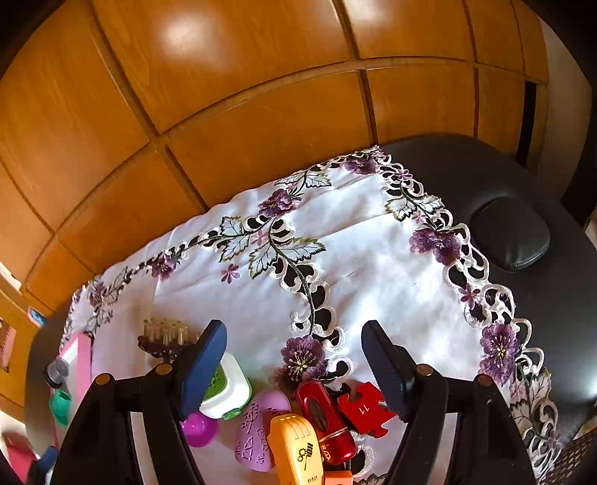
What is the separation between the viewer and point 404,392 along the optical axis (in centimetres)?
6.3

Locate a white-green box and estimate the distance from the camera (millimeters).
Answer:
[228,388], 153 millimeters

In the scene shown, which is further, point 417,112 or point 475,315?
point 417,112

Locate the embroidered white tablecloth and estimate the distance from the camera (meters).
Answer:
(373, 261), 0.230 meters

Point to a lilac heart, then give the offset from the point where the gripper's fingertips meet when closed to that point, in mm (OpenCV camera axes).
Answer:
[254,437], offset (-31, 98, 5)

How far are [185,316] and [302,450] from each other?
211mm

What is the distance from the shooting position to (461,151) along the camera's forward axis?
12.02 inches

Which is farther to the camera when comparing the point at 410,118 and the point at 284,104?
the point at 410,118

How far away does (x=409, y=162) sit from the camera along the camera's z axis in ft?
1.033

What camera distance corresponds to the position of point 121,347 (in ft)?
0.827

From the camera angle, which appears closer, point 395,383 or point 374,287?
point 395,383

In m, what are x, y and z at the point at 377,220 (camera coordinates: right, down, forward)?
(0.101, -0.049, 0.262)

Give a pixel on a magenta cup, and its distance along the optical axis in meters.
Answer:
(198, 429), 0.155 meters

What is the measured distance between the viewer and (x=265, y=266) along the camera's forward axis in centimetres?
27.2

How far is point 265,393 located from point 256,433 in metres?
0.035

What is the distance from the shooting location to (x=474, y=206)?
0.232 metres

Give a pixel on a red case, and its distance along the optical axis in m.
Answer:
(323, 422), 0.134 m

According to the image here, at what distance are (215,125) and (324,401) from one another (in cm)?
41.4

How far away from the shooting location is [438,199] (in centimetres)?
25.3

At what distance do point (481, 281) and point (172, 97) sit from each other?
49.6 cm

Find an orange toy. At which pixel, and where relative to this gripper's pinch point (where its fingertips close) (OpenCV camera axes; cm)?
(297, 448), offset (0.1, 8.6, -1.7)

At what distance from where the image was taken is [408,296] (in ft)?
0.642

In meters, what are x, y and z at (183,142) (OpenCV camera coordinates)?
(-0.194, -0.208, 0.333)
